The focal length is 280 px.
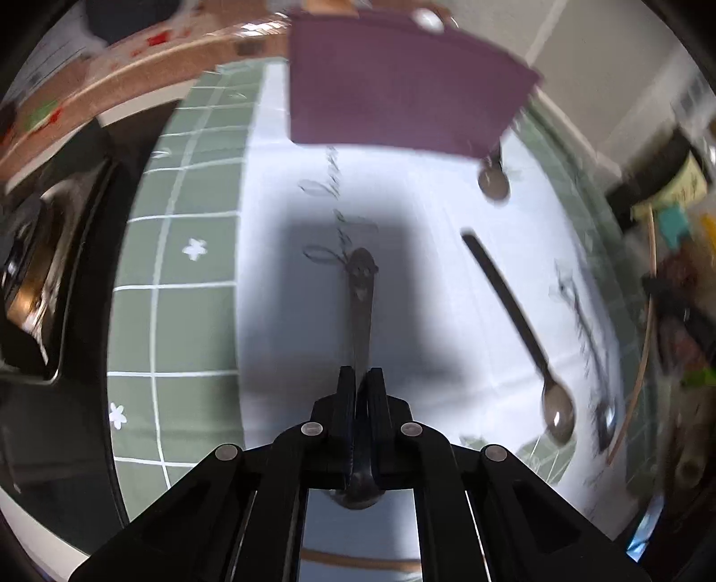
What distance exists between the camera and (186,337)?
121 millimetres

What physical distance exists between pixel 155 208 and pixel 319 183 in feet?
0.375

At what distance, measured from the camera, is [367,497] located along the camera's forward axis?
10.7 cm

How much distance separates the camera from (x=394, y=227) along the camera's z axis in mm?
167

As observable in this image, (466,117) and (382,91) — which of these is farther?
(466,117)

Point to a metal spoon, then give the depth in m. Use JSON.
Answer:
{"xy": [361, 305], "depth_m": 0.145}

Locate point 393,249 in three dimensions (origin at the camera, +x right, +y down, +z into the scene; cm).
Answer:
(2.0, -3.2, 16.1)

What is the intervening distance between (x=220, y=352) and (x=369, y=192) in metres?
0.134

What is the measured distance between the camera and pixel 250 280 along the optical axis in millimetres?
140

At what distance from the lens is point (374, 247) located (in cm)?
15.9

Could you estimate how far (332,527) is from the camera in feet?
0.335

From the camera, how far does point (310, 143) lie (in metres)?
0.178

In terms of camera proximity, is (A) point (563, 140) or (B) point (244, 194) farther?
(A) point (563, 140)

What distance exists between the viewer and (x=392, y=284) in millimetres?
152

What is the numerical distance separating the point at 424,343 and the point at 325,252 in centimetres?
7.4

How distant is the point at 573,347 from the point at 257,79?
399 millimetres

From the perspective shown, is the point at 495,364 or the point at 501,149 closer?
the point at 495,364

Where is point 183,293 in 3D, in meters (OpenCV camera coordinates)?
(-0.095, -0.005, 0.128)
